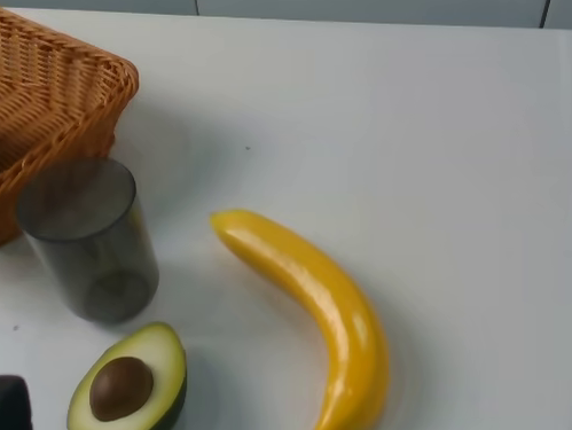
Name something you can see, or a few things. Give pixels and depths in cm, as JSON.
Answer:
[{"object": "basket", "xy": [39, 77], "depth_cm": 57.7}]

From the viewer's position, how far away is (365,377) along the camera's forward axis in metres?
0.38

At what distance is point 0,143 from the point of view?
552 millimetres

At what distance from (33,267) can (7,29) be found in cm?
21.8

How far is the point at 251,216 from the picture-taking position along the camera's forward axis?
472 mm

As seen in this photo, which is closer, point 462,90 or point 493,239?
point 493,239

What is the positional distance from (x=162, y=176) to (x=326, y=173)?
12.7 centimetres

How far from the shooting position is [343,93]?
1.964 ft

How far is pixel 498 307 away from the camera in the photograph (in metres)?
0.45

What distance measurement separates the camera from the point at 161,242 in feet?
1.63

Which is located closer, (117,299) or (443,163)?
(117,299)

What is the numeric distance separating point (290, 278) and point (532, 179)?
0.690 ft

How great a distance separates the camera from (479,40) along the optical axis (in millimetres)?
638

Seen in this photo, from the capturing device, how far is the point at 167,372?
38.6 cm

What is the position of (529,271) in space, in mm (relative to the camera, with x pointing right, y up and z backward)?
(162, -37, -469)

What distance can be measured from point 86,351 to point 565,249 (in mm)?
323

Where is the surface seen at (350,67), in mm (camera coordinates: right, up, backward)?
(57, 131, -622)

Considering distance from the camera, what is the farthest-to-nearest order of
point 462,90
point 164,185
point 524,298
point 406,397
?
1. point 462,90
2. point 164,185
3. point 524,298
4. point 406,397
